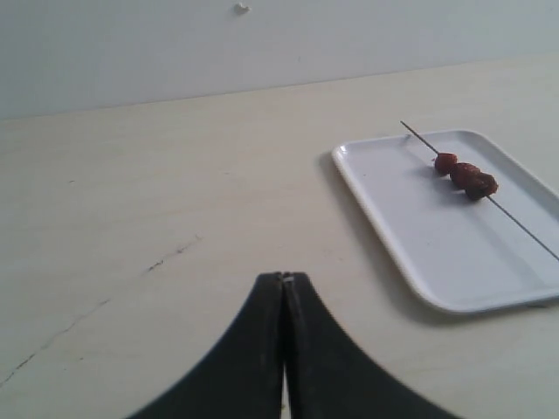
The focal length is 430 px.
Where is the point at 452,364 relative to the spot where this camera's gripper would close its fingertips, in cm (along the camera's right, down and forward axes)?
(11.3, 8.2, 16.4)

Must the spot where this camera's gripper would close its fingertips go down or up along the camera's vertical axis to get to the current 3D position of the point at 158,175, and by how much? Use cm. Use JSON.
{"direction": "up", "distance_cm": 4.8}

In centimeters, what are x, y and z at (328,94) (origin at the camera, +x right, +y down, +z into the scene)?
(7.9, -14.7, 66.4)

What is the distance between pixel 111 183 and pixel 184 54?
9.87 inches

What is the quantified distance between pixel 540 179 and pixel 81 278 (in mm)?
446

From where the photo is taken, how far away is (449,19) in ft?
2.335

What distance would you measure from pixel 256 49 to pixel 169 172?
27.0 centimetres

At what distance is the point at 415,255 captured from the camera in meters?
0.363

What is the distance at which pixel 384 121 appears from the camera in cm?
58.0

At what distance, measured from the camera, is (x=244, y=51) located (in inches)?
25.60

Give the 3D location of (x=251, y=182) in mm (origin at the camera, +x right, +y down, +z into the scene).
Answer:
(-28, -9, 468)

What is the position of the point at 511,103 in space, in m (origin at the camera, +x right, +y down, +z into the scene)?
(0.329, -0.122, 0.612)

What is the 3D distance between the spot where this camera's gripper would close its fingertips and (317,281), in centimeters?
23.2

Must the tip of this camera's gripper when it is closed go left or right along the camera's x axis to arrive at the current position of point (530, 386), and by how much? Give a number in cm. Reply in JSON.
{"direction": "right", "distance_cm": 15.6}

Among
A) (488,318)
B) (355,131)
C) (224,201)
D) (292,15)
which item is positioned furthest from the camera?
(292,15)

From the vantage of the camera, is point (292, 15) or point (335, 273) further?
point (292, 15)

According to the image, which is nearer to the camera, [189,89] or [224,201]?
[224,201]

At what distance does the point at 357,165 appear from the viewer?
1.600ft

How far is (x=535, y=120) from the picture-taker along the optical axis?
567 mm

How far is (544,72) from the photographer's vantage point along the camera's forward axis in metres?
0.705

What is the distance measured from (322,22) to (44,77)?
15.97 inches

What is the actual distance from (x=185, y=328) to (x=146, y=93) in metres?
0.435

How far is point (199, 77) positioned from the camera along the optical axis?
0.654m

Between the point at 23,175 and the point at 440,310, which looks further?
the point at 23,175

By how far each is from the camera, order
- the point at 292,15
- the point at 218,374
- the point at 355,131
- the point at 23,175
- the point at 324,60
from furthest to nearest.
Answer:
the point at 324,60
the point at 292,15
the point at 355,131
the point at 23,175
the point at 218,374

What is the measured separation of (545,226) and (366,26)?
42.2 cm

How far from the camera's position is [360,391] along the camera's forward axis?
0.065 meters
